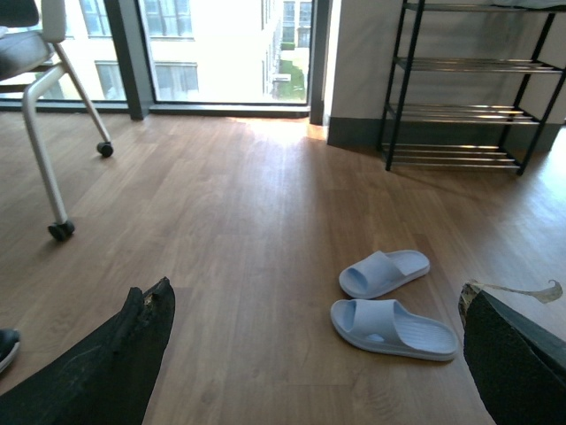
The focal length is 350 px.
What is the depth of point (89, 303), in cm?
74.4
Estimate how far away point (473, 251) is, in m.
0.880
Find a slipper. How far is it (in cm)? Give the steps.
Pixel: (378, 327)
Edges: (331, 318), (455, 336)
Apparent size = √((455 − 331)² + (336 − 318)²) = 125 px
Physical size ≈ 23.2 cm
Distance = focal length × physical size ÷ apparent size = 350 × 23.2 ÷ 125 = 65.0 cm
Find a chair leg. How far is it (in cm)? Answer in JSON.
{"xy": [104, 146], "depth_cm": 133.4}
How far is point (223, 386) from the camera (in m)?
0.595
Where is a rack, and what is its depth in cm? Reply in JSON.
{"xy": [504, 115], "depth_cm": 131.8}
